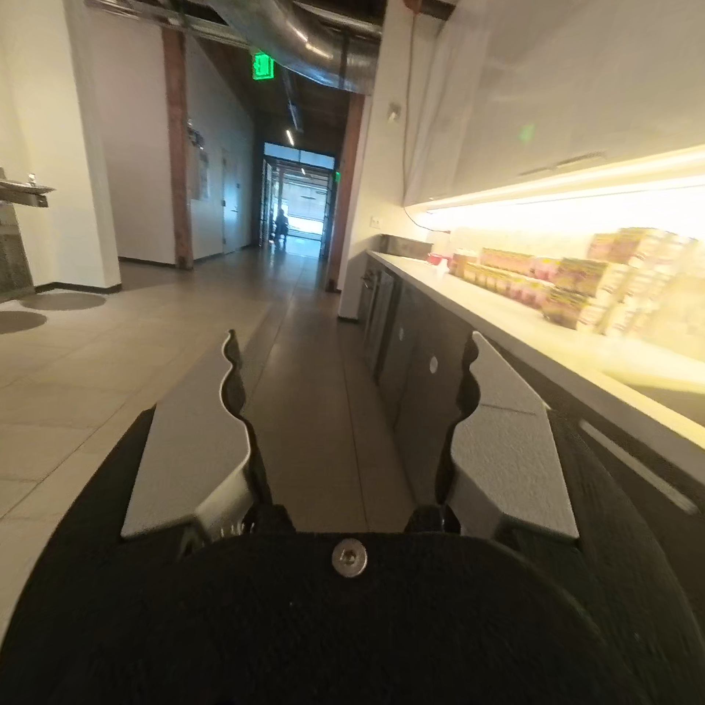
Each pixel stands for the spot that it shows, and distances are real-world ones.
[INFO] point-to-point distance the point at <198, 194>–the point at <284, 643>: 20.4 feet
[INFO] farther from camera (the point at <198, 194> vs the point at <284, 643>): the point at <198, 194>
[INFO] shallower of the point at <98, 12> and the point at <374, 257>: the point at <374, 257>
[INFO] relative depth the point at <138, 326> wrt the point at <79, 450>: 4.1 feet
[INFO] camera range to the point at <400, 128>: 9.4 feet
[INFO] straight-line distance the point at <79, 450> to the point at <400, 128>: 11.3 feet
